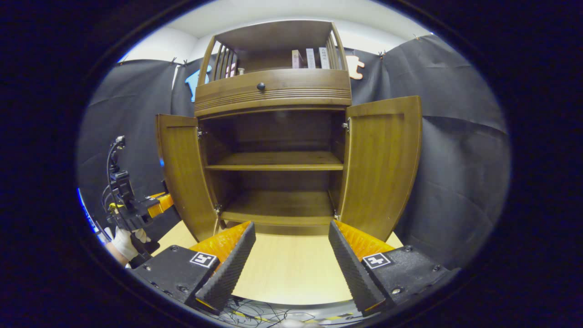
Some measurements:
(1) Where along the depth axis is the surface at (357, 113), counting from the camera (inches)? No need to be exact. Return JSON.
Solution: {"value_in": 13}
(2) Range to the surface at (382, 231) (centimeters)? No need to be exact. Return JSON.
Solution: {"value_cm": 24}
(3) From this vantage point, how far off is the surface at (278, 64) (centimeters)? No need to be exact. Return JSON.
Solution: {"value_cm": 68}
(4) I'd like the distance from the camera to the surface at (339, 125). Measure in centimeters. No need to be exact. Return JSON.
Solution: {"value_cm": 54}
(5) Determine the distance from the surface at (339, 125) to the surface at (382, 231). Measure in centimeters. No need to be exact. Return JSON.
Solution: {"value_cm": 46}
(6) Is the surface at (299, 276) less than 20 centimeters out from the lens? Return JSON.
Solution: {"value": false}
